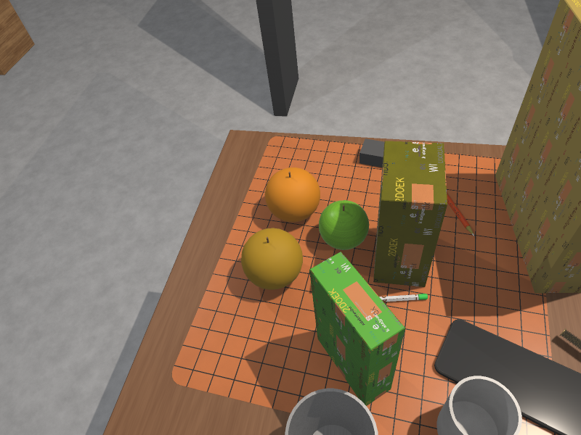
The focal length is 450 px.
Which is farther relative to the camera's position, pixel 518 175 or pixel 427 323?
pixel 518 175

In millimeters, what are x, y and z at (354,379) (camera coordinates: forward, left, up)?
(489, -70, -177)

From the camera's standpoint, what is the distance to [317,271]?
43.6 centimetres

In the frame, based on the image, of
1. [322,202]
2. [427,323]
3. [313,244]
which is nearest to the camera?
[427,323]

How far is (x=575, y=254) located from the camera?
20.00 inches

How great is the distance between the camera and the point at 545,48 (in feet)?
1.74

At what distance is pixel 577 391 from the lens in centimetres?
49.3

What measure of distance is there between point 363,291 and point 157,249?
4.394 ft

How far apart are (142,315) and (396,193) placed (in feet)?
3.96

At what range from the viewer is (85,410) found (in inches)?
50.91

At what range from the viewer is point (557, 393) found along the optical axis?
0.49 metres

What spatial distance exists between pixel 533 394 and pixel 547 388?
1.8 centimetres

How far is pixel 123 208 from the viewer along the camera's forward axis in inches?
70.08

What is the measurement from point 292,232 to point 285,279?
0.382 ft

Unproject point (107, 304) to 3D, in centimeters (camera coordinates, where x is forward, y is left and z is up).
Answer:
(151.0, 61.8, -29.2)

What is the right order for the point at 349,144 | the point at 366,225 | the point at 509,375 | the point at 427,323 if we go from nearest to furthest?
the point at 509,375
the point at 427,323
the point at 366,225
the point at 349,144

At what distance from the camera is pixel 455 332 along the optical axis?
54.8cm

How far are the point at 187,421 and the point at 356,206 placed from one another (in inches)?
13.55

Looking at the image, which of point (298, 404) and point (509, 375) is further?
point (509, 375)

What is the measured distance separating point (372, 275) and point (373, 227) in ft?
0.27

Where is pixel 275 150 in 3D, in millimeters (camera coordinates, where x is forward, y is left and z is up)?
(796, 26, 119)

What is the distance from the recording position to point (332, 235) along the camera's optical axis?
2.000ft

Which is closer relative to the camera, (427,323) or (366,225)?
(427,323)
